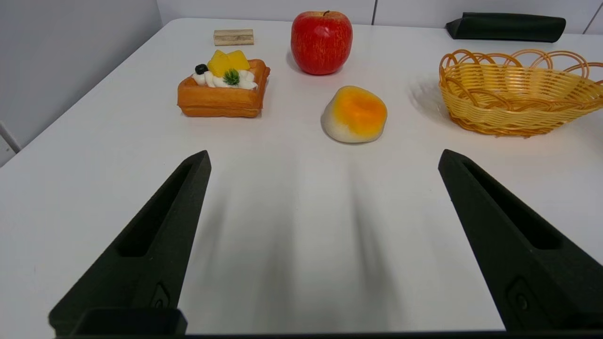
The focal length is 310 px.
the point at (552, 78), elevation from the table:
3.3 centimetres
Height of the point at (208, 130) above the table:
0.0 centimetres
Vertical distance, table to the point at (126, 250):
10.5 centimetres
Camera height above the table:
17.3 centimetres
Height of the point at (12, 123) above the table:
2.1 centimetres
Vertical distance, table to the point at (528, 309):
10.1 centimetres
